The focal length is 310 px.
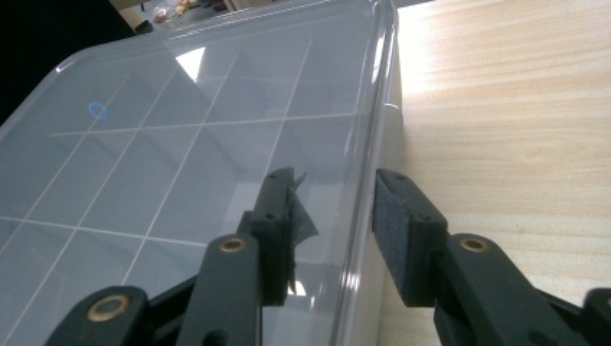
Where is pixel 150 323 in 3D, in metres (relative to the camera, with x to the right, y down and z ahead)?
(-0.030, 0.029, 0.060)

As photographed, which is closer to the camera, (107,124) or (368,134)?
(368,134)

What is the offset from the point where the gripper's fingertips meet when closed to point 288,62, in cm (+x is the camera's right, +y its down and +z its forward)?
(-1.9, -7.4, 8.0)

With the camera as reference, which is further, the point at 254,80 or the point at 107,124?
the point at 107,124

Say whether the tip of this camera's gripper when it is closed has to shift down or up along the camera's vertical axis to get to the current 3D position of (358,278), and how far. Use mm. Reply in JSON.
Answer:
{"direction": "down", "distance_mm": 24}

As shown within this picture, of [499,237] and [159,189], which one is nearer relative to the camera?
[499,237]

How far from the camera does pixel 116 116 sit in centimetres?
23.9

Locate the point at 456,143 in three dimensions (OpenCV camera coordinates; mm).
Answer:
(98, -19, 203)

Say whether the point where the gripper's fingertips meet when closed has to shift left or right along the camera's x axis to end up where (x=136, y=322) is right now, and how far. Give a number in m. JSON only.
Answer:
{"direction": "left", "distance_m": 0.037}

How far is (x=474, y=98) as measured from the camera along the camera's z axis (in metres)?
0.217

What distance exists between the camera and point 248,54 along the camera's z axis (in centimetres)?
21.2

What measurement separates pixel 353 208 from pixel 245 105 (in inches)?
4.51

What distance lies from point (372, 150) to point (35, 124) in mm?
307

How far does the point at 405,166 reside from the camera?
0.208 meters

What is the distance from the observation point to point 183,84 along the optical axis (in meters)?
0.226

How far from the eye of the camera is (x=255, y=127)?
0.179m

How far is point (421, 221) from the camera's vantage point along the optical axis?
7.4cm

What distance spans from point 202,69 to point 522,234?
0.224 metres

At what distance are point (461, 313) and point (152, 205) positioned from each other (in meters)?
0.170

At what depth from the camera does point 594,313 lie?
55mm

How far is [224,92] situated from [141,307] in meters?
0.168

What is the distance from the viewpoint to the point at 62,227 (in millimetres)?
203

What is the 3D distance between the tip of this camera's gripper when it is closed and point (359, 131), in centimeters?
2.8

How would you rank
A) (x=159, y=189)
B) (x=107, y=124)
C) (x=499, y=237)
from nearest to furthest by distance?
(x=499, y=237) < (x=159, y=189) < (x=107, y=124)

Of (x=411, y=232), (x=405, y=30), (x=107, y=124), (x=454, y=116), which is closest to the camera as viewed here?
(x=411, y=232)

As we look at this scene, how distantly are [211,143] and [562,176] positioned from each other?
20.0 centimetres

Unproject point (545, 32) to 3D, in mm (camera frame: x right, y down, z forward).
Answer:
(175, -102, 227)
